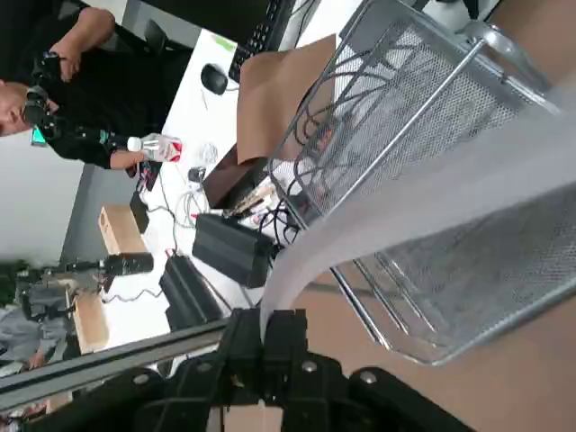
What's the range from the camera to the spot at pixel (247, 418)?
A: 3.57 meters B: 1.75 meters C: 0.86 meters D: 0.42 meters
C: 0.86 meters
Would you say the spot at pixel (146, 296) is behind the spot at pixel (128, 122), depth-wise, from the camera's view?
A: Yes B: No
B: No
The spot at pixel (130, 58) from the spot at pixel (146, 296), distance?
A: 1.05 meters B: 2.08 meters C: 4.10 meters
A: 1.05 meters
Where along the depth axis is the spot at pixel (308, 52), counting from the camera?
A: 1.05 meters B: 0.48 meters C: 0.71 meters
C: 0.71 meters
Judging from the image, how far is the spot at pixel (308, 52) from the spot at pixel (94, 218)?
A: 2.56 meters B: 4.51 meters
B: 4.51 meters
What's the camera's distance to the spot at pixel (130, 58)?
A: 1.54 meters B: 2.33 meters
A: 1.54 meters
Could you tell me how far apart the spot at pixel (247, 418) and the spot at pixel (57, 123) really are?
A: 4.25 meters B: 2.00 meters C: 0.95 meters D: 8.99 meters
C: 0.95 meters
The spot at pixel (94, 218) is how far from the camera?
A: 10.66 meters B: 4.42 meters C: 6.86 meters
B: 4.42 meters
